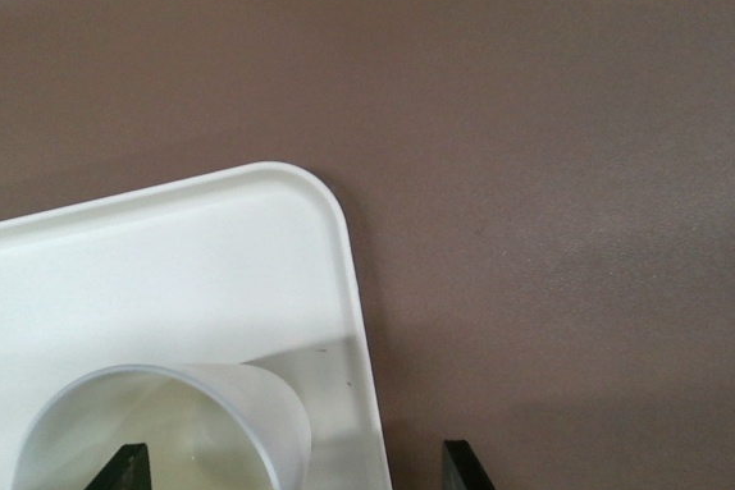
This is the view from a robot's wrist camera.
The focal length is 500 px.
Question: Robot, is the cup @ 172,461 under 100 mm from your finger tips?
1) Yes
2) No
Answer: 1

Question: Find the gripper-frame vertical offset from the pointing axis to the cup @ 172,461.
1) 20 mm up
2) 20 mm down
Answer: 2

